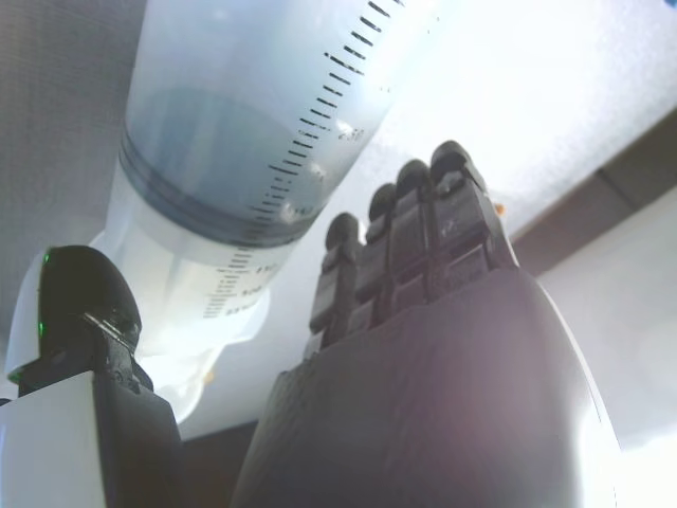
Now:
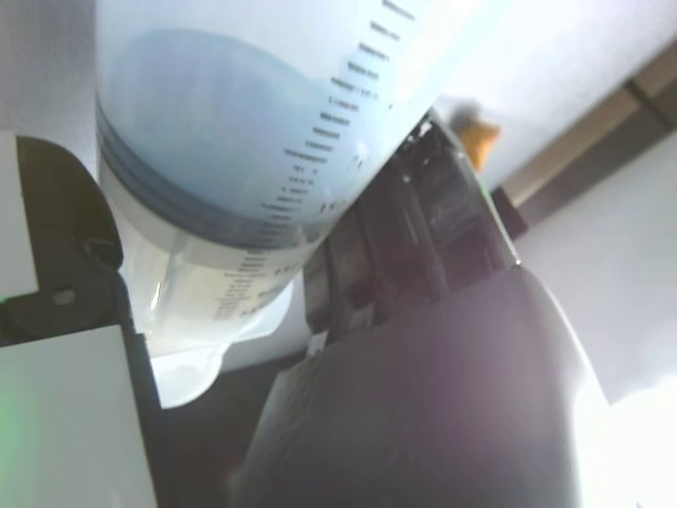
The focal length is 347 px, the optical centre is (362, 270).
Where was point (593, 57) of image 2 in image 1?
[578, 151]
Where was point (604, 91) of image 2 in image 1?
[584, 177]
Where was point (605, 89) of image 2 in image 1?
[585, 176]
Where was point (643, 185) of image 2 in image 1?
[615, 256]
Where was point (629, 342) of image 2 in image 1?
[613, 401]
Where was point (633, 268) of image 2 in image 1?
[611, 330]
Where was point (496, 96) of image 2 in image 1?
[501, 180]
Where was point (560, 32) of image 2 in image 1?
[556, 132]
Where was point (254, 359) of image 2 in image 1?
[235, 420]
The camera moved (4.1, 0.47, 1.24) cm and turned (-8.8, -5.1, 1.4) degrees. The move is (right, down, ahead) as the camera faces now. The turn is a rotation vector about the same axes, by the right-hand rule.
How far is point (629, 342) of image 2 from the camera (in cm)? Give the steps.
Match in image 1: (613, 401)
Lens distortion: small
Corrected for the turn = (613, 401) rotated by (8.8, 5.1, -1.4) degrees = (653, 343)
Disparity in x = 653 - 629 = 24 px
Pixels from centre = 653 - 362 = 291 px
Depth = (focal length * move right - pixels from centre * move ahead) / disparity = (347 * 4.1 - 291 * 1.24) / 24 = (1422.7 - 360.84) / 24 = 1061.86 / 24 = 44.2 cm
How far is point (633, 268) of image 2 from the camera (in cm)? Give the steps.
Match in image 1: (611, 330)
Lens distortion: small
Corrected for the turn = (611, 330) rotated by (8.8, 5.1, -1.4) degrees = (658, 272)
Disparity in x = 658 - 633 = 25 px
Pixels from centre = 658 - 362 = 296 px
Depth = (focal length * move right - pixels from centre * move ahead) / disparity = (347 * 4.1 - 296 * 1.24) / 25 = (1422.7 - 367.04) / 25 = 1055.66 / 25 = 42.2 cm
